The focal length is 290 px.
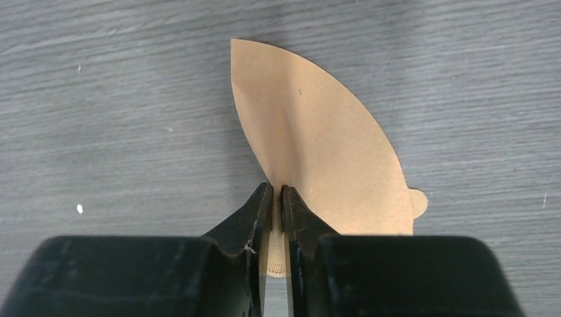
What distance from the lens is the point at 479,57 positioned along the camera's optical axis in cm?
12.4

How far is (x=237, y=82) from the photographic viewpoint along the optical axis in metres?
0.137

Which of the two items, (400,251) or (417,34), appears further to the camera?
(417,34)

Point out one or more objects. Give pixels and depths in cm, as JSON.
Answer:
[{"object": "brown filter", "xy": [318, 139], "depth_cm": 14.0}]

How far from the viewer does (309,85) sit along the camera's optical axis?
13.2 cm

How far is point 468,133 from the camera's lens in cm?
13.6

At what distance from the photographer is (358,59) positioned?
0.129 meters

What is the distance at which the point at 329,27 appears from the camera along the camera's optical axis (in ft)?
0.413

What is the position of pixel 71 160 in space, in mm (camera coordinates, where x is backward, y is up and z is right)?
(-161, -1, -120)

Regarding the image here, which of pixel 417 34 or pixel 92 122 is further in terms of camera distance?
pixel 92 122

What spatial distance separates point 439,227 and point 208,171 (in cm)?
13.0

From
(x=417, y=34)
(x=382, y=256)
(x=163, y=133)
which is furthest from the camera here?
(x=163, y=133)

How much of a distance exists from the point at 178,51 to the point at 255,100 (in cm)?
4.3

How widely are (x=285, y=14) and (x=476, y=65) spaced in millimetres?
88

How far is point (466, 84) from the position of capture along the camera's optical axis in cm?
12.9

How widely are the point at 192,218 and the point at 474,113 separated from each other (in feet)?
0.516

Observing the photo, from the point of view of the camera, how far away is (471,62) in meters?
0.125

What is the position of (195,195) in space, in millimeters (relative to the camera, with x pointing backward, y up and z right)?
(-161, -21, -49)
